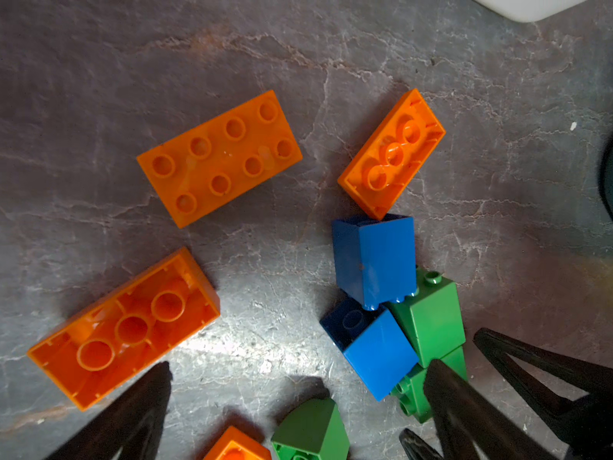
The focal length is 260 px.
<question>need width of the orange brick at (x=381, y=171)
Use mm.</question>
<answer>about 34 millimetres</answer>
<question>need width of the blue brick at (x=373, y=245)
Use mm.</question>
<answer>about 42 millimetres</answer>
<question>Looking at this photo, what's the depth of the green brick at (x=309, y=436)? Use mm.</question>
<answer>about 142 millimetres</answer>
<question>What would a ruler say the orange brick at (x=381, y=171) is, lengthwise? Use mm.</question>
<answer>about 66 millimetres</answer>
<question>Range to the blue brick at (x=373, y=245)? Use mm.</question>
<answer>about 128 millimetres</answer>
